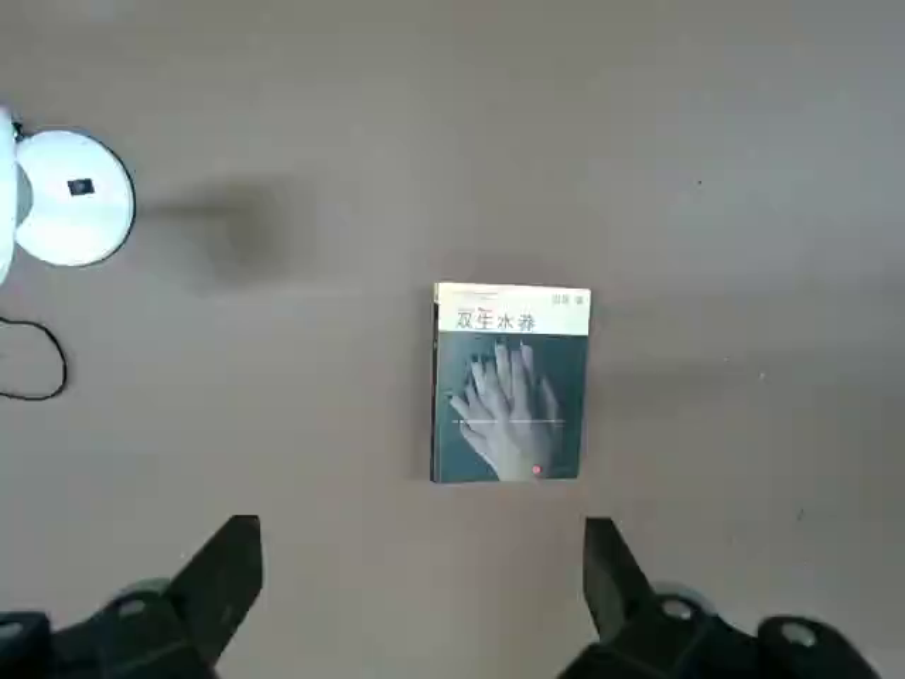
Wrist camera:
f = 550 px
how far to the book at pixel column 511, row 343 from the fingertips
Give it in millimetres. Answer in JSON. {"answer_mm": 434}
